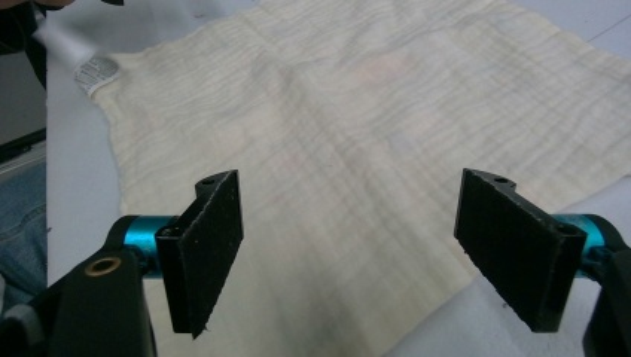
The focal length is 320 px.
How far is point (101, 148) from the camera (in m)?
0.215
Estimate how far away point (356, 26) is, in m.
0.252
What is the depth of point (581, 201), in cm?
14.0
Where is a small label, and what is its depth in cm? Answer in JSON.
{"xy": [95, 72], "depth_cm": 27.8}
